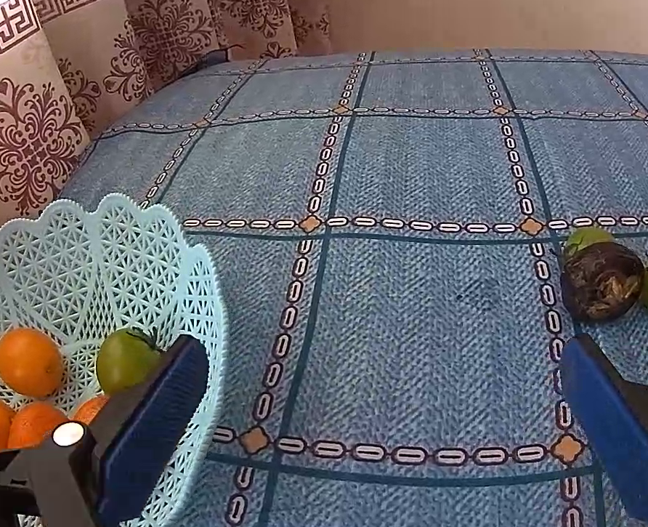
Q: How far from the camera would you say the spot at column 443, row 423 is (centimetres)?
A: 16.9 centimetres
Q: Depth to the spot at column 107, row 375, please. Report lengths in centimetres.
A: 17.7 centimetres
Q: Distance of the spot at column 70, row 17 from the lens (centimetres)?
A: 36.2 centimetres
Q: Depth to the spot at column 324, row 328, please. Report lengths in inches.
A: 8.3 inches
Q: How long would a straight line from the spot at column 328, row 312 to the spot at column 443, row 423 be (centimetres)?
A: 7.7 centimetres
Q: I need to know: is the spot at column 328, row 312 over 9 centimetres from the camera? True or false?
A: True
